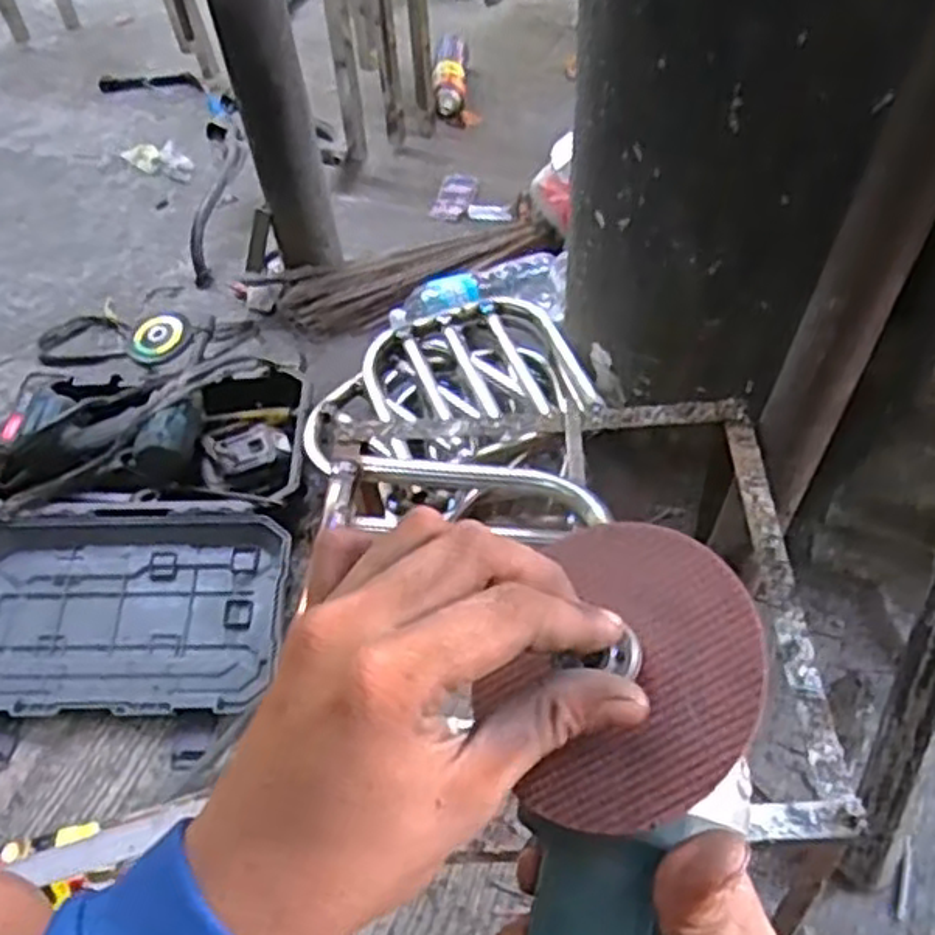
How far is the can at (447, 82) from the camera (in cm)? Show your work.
Edges: (450, 34), (449, 120)
Actual size ≈ 16.0 cm
Size in pixels = √((450 − 449)² + (120 − 34)²) = 86 px
Focal length ≈ 920 px
Distance = focal length × actual size ÷ size in pixels = 920 × 16.0 ÷ 86 = 171.2 cm
